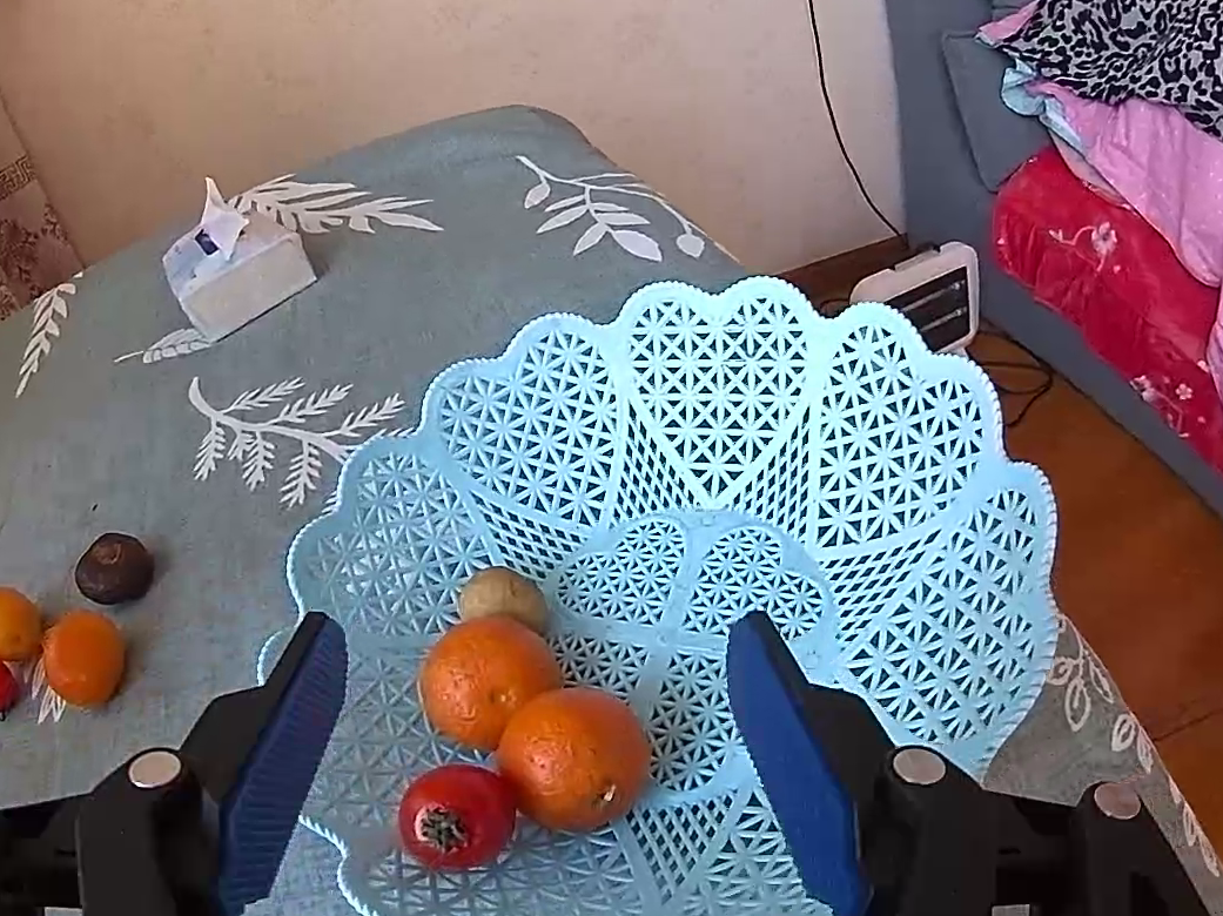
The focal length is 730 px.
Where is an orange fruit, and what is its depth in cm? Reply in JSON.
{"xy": [489, 667], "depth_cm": 19.2}
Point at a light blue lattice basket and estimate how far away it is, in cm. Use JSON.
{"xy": [685, 465], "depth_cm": 25.2}
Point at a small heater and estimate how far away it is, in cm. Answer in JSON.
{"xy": [933, 290], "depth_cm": 120.8}
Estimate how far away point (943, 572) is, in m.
0.17
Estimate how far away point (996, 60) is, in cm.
102.2
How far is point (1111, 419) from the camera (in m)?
1.06
